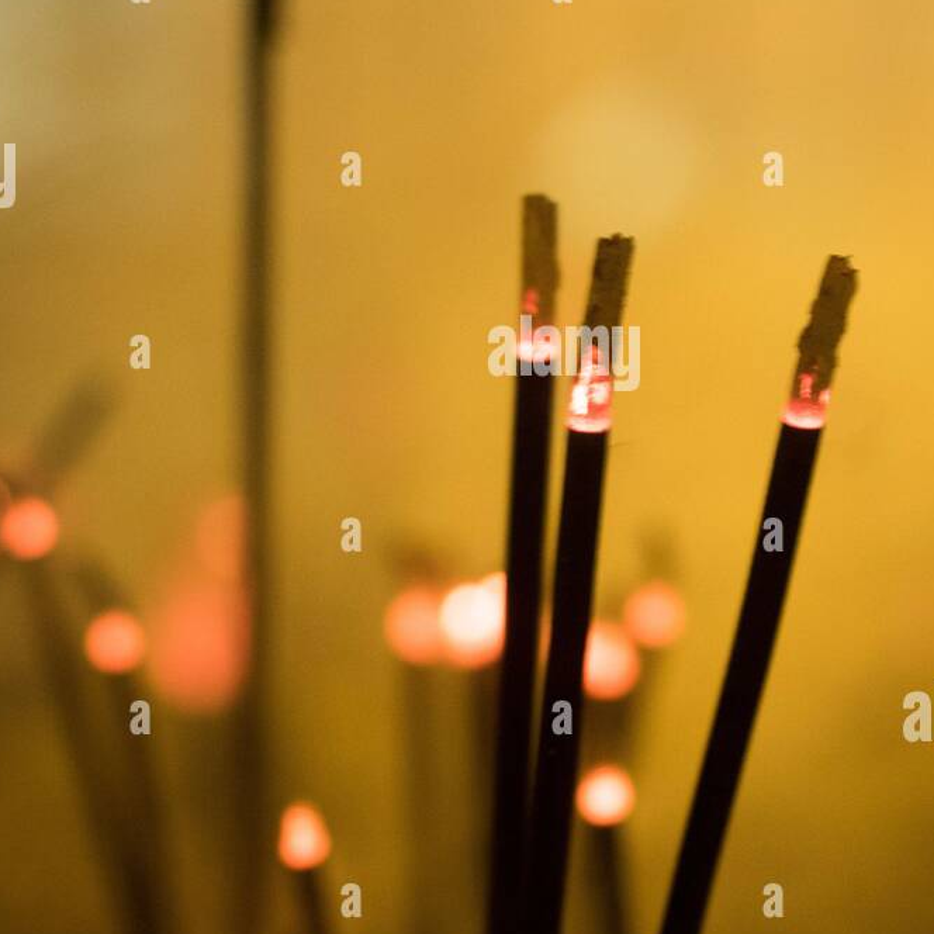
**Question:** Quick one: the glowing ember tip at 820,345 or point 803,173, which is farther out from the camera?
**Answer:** point 803,173

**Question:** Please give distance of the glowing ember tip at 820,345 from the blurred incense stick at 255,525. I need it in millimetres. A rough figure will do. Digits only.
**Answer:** 69

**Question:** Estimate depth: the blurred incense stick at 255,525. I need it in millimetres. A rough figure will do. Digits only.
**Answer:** 225

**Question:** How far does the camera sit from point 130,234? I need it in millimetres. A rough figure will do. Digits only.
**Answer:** 224

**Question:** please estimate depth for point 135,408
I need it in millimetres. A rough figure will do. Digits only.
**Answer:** 225

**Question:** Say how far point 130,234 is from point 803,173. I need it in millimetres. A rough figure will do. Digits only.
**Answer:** 68

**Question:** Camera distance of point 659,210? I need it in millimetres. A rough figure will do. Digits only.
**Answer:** 224

